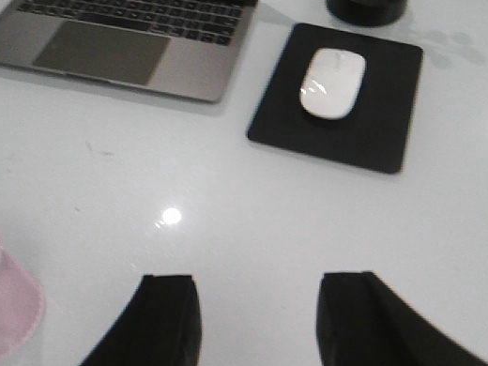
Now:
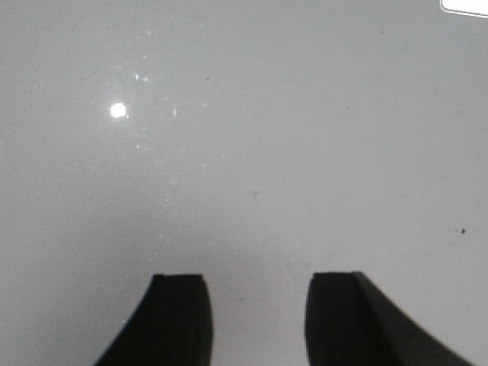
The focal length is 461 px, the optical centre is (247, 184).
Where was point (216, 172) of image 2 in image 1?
out of view
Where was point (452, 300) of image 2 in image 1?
out of view
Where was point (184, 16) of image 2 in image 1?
[268, 239]
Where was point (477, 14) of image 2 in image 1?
out of view
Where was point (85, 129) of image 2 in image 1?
hidden
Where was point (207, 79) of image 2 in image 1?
[288, 309]
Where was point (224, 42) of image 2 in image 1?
[305, 270]
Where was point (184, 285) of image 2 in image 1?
on the gripper
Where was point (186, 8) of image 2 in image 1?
[270, 232]
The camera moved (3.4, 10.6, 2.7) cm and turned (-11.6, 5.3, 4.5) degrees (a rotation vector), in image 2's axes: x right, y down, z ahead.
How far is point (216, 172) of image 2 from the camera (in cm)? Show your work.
Match in image 1: out of view, so can't triangulate
Estimated depth ≈ 33.7 cm
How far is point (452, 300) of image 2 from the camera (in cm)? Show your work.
Match in image 1: out of view, so can't triangulate
Estimated depth ≈ 31.4 cm
